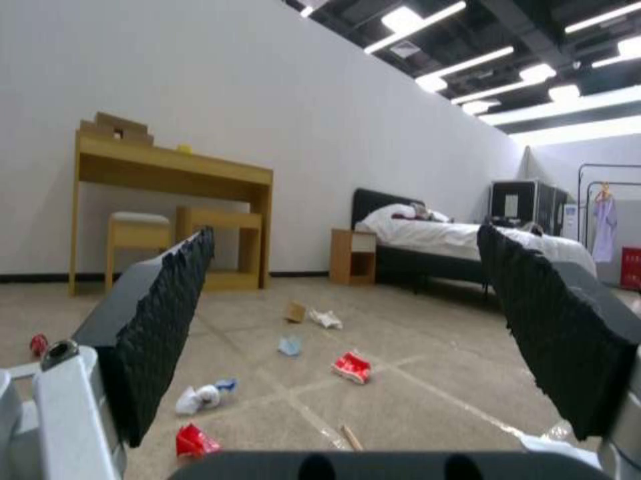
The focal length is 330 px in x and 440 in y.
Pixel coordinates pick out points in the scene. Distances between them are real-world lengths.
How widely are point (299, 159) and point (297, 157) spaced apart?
3.0 centimetres

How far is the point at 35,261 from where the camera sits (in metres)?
2.19

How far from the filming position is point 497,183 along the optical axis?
6018 millimetres

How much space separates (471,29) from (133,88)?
5981 mm

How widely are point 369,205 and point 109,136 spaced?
277.1 cm

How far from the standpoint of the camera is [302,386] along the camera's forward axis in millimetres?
1201

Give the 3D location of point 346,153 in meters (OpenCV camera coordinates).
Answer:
(0.279, -0.762, 3.810)

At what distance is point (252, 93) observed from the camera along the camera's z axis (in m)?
3.06

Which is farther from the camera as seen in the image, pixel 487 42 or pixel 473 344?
pixel 487 42

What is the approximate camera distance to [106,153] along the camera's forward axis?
207.7 cm

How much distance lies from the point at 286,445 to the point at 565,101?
8.31 m

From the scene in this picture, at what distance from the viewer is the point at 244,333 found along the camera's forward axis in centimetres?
168.9

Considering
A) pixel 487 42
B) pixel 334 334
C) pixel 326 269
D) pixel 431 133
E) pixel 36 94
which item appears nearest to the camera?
pixel 334 334

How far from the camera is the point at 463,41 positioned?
6479mm

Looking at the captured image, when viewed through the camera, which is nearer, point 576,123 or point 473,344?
point 473,344

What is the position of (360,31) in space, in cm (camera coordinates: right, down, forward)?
(76.0, -309.6, 640.6)

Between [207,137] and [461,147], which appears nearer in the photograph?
[207,137]

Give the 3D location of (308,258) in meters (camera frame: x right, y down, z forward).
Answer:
(-0.147, 0.154, 3.547)

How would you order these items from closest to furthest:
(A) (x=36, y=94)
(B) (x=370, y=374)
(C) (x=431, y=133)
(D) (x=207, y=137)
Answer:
(B) (x=370, y=374) < (A) (x=36, y=94) < (D) (x=207, y=137) < (C) (x=431, y=133)

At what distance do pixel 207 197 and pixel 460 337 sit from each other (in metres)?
2.19

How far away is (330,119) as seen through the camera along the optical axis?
11.972 ft

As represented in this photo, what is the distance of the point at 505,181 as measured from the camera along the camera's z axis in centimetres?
594.3

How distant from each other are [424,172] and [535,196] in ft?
7.46
